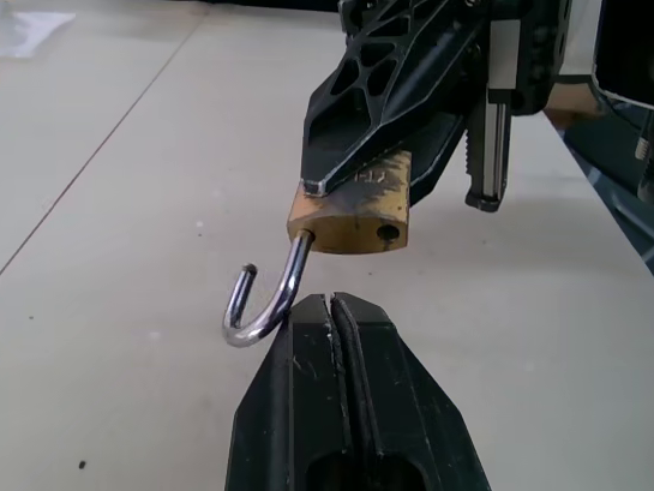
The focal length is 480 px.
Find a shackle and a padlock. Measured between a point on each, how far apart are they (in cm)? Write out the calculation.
Shackle: at (287, 286), depth ≈ 9.2 cm
Padlock: at (354, 208), depth ≈ 9.7 cm
Gap in the image plane ≈ 2.1 cm
Depth gap = 9.7 - 9.2 = 0.5 cm
Straight-line distance = √(gap in the image plane² + depth gap²) = √(2.1² + 0.5²) = 2.2 cm
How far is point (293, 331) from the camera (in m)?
0.08
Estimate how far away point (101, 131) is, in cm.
38.2
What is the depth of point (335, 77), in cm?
11.0
